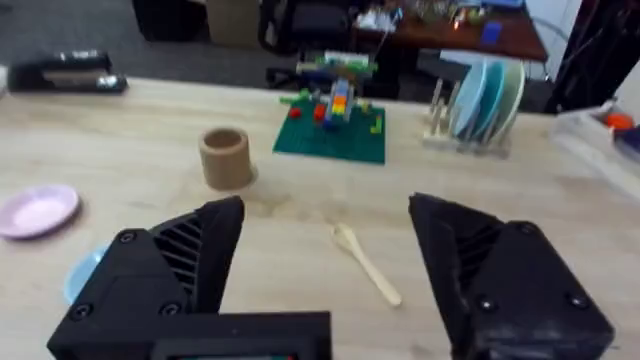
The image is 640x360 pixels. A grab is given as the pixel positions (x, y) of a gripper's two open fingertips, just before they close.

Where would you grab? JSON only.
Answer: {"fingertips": [[193, 163], [258, 155]]}

